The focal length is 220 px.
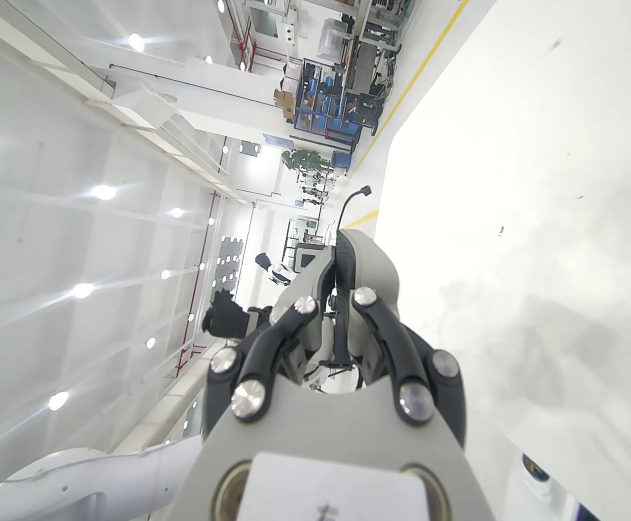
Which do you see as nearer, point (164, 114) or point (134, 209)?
point (164, 114)

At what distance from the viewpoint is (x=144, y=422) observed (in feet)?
16.971

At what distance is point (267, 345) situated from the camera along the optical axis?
0.235 feet

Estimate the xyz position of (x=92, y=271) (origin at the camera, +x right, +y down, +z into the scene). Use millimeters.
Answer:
(-4474, 513, 4067)

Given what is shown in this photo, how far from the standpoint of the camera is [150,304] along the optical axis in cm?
530.9

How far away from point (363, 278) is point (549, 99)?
0.992ft

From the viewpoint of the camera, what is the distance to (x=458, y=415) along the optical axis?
5.8cm

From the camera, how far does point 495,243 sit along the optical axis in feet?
0.863

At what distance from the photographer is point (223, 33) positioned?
5629 mm

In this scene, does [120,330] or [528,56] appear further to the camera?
[120,330]

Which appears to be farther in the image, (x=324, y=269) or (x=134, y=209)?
(x=134, y=209)

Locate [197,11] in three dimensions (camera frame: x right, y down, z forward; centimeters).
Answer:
(-309.6, -524.7, 496.0)

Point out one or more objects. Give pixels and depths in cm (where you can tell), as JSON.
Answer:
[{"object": "black zip tie", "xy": [343, 210]}, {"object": "worktop", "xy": [493, 148], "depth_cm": 29.5}]

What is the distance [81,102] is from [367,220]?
5.303 metres

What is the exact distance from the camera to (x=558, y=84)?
0.738 ft

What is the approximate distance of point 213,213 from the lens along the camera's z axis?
7184mm

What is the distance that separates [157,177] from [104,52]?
2.299m

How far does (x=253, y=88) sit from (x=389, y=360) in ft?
18.406
